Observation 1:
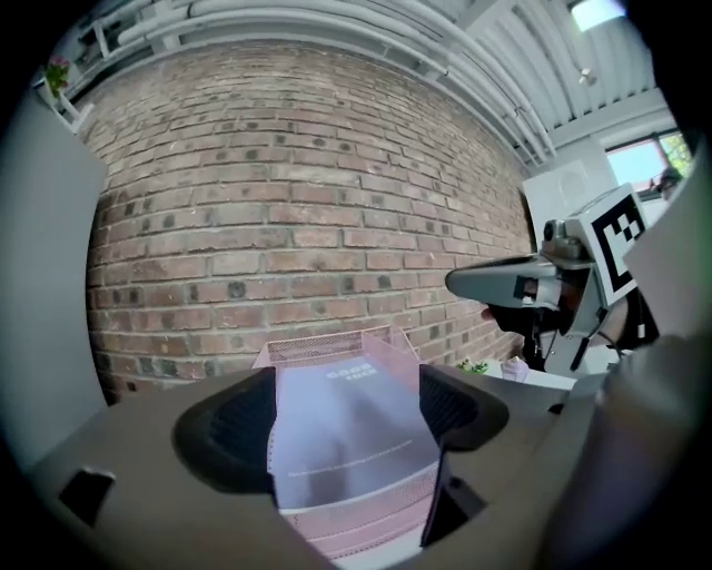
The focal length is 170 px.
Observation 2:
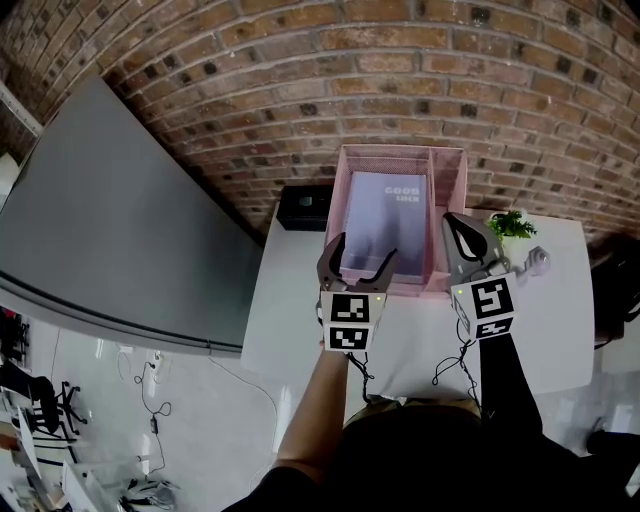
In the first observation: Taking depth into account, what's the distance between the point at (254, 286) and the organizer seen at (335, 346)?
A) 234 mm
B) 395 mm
A) 234 mm
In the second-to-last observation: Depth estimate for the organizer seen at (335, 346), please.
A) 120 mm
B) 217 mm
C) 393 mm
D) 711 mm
C) 393 mm
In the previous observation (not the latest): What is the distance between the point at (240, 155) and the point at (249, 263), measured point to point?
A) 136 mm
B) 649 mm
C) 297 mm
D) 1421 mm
C) 297 mm
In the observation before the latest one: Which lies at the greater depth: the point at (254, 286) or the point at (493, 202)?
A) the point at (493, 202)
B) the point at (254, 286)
A) the point at (493, 202)
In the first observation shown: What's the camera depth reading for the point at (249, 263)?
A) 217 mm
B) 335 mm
B) 335 mm
